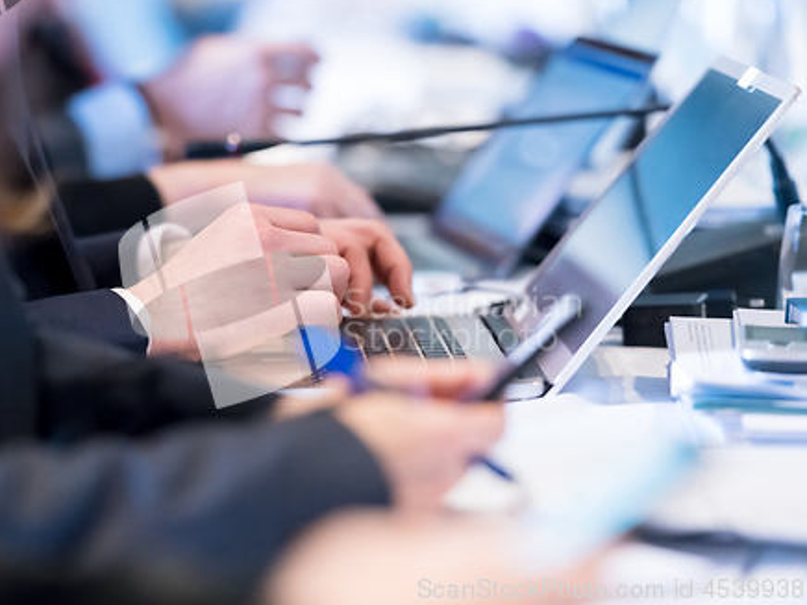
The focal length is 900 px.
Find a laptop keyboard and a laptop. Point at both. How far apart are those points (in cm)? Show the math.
Laptop keyboard: at (404, 337), depth ≈ 57.4 cm
Laptop: at (609, 237), depth ≈ 56.5 cm
Offset across the image ≈ 14.4 cm
Depth offset = 57.4 - 56.5 = 0.9 cm
Distance = √(offset across the image² + depth offset²) = √(14.4² + 0.9²) = 14.4 cm
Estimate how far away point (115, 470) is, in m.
0.350
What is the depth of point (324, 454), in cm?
35.8
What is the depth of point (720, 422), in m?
0.459
